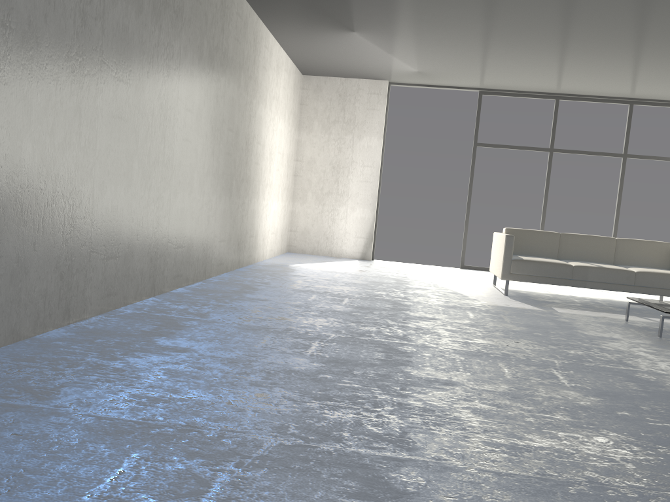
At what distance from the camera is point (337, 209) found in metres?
8.17

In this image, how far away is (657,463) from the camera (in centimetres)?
183

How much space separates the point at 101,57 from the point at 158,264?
4.72 feet

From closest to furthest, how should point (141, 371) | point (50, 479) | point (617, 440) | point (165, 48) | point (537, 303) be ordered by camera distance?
point (50, 479) → point (617, 440) → point (141, 371) → point (165, 48) → point (537, 303)

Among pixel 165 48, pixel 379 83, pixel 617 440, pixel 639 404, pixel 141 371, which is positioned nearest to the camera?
pixel 617 440

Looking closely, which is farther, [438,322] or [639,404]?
[438,322]

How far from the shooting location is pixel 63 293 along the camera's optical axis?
2855 mm

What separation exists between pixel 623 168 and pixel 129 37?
22.4ft

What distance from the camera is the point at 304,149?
818cm

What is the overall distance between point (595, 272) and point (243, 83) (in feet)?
12.4

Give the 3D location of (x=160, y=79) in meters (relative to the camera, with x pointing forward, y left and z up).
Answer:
(3.69, 1.11, 1.09)

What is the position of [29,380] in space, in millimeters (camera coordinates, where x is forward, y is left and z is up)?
(2074, 1091, -462)

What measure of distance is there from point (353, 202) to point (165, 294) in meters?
4.46

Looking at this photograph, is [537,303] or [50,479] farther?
[537,303]

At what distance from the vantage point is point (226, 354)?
2642mm

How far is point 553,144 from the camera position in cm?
792

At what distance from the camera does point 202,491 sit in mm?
1403

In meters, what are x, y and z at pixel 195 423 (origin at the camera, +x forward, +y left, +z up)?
(1.82, 0.44, -0.54)

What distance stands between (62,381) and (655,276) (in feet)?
17.1

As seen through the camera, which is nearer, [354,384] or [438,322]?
[354,384]

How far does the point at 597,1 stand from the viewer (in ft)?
15.0

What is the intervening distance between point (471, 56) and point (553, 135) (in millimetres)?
2177

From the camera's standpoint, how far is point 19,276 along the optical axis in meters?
2.51
